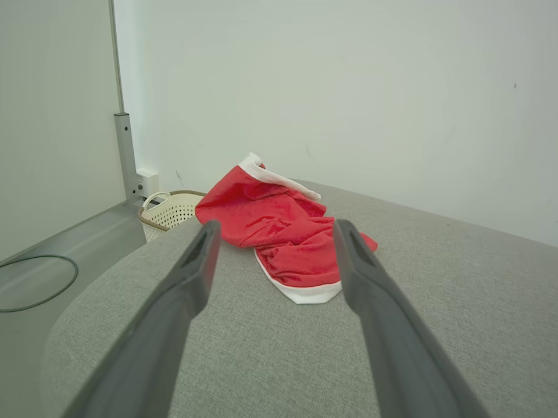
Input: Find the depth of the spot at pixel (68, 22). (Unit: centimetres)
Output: 60.4 cm
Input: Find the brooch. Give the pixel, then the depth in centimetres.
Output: Not in frame
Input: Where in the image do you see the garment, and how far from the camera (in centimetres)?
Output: (279, 233), 29.9 cm
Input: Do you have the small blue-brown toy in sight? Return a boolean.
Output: False
